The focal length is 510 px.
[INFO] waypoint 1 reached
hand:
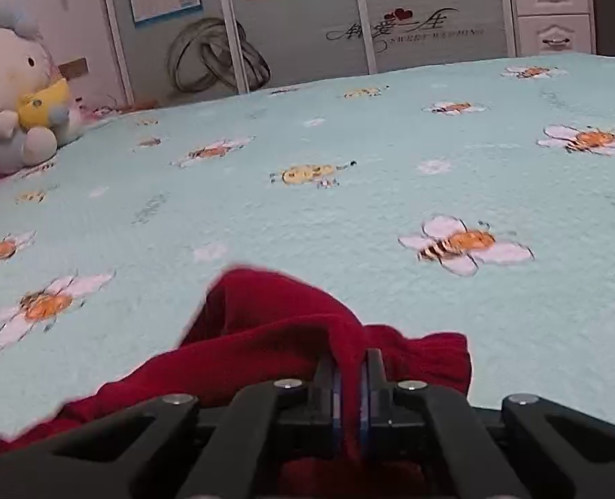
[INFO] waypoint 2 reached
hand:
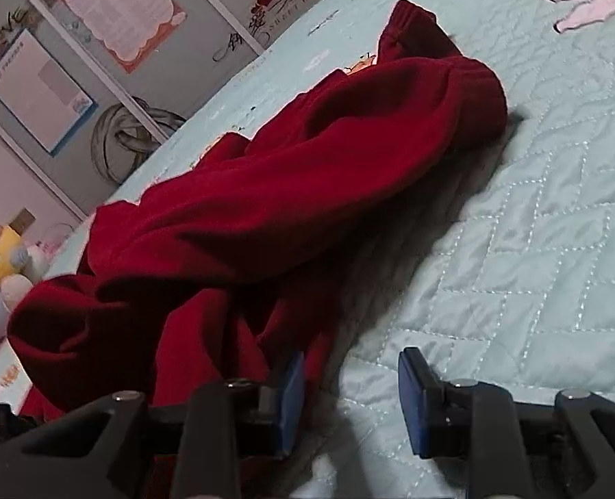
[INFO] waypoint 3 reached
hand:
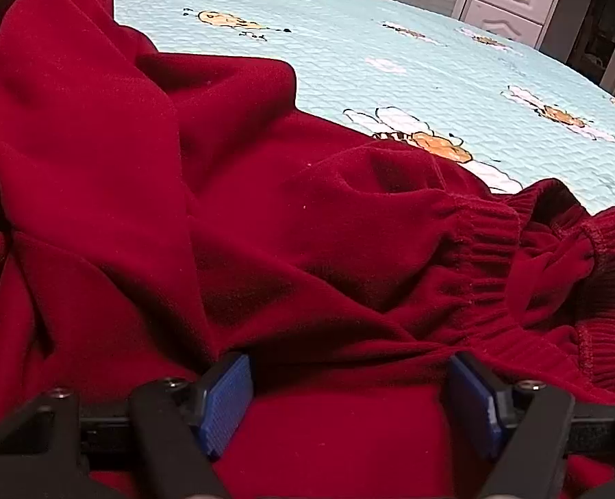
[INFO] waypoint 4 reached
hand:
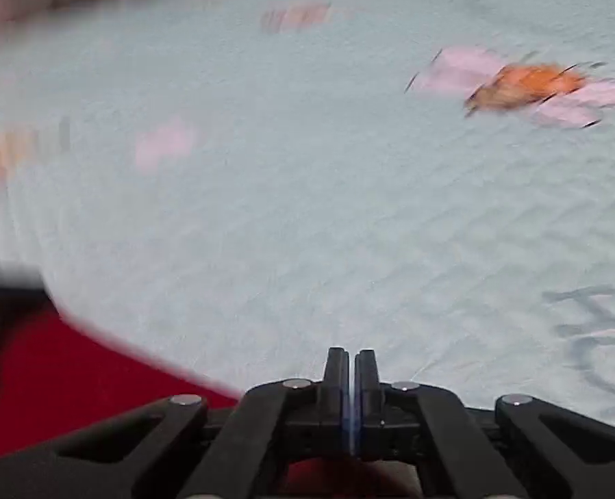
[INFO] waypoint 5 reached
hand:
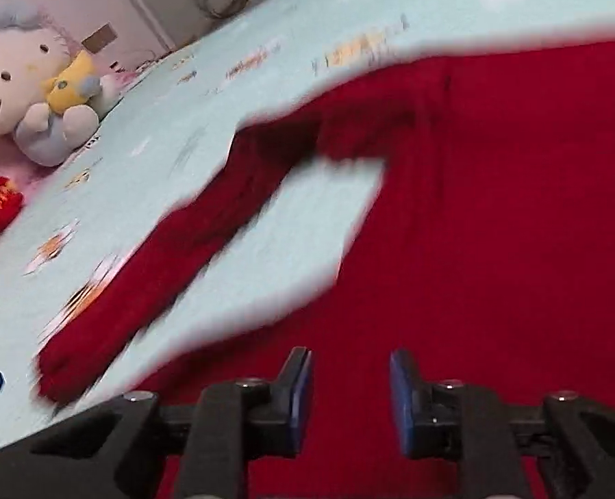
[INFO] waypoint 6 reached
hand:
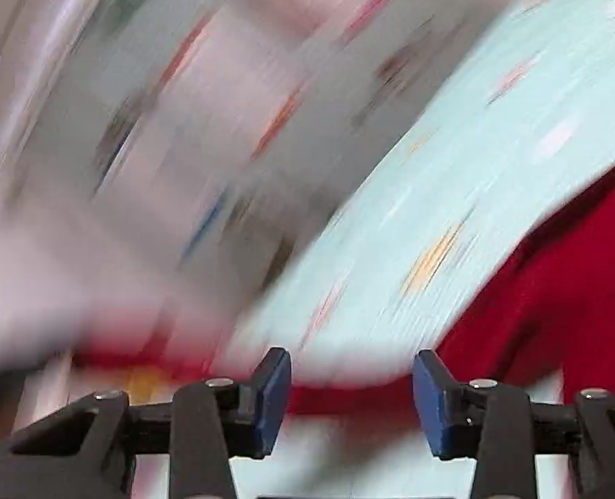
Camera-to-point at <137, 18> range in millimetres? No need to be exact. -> 2289 mm.
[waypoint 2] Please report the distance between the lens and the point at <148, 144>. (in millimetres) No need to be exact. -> 2640 mm.
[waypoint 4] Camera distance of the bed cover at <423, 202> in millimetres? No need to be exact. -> 248 mm.
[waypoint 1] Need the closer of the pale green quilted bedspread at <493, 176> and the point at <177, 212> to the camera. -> The pale green quilted bedspread at <493, 176>.
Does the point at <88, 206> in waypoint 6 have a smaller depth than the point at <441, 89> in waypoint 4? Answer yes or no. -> No.
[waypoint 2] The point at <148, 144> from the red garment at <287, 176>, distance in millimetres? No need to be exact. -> 2647 mm.
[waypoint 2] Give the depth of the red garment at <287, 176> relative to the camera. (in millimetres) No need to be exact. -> 193 mm.
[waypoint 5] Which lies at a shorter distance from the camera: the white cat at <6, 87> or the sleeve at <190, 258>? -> The sleeve.
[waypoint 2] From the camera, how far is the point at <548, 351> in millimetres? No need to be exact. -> 127 mm.
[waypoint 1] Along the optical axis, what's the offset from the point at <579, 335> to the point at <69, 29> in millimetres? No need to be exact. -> 1905 mm.
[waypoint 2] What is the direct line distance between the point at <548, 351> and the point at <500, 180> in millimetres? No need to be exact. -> 92 mm.
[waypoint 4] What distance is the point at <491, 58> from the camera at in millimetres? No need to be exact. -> 403 mm.
